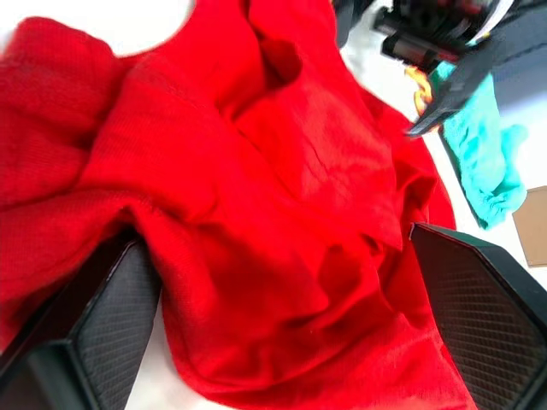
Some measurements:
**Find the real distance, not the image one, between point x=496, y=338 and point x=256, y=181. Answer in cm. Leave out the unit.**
8.3

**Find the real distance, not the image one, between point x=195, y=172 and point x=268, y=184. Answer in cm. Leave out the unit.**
4.1

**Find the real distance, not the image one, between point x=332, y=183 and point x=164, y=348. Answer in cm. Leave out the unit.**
8.8

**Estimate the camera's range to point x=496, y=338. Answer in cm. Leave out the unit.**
6.4

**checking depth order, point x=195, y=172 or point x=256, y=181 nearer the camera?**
point x=195, y=172

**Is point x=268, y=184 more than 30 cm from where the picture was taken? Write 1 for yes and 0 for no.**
0

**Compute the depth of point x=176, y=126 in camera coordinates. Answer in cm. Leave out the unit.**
8.7

